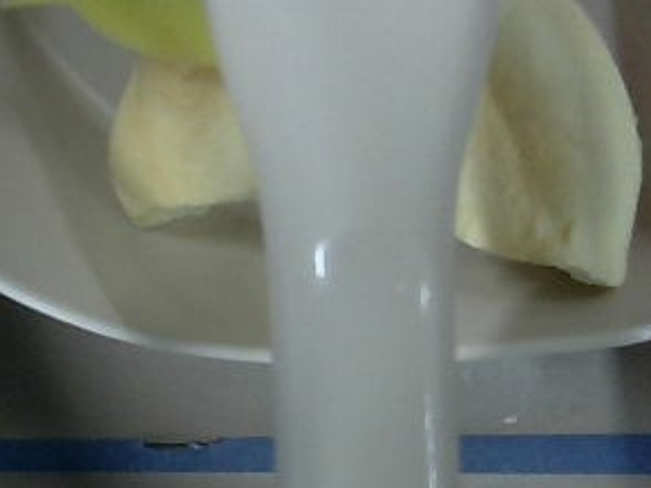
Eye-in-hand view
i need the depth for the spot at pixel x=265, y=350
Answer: Approx. 20.1 centimeters.
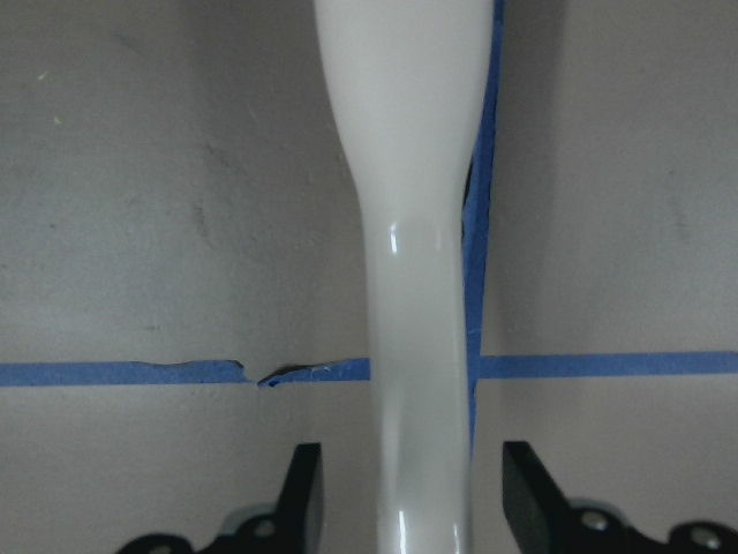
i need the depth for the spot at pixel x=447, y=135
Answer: Approx. 11.6 centimeters.
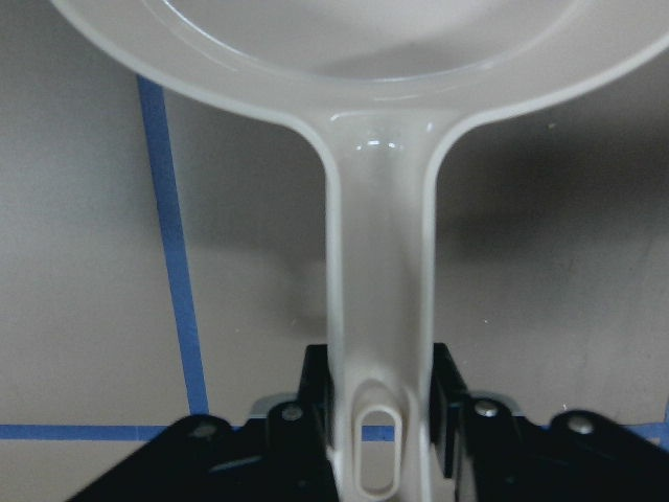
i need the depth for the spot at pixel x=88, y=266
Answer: Approx. 22.1 centimeters.
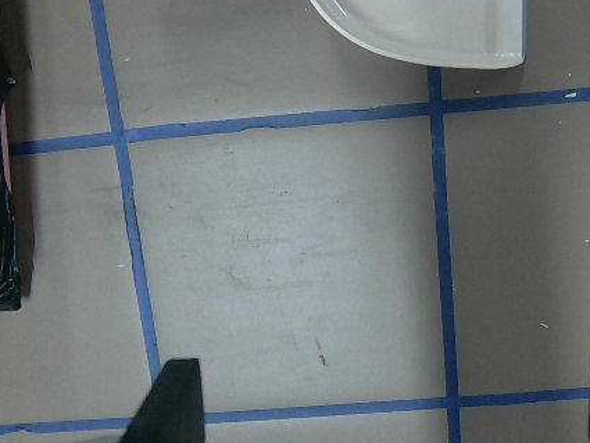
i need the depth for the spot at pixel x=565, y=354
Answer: Approx. 49.9 centimeters.
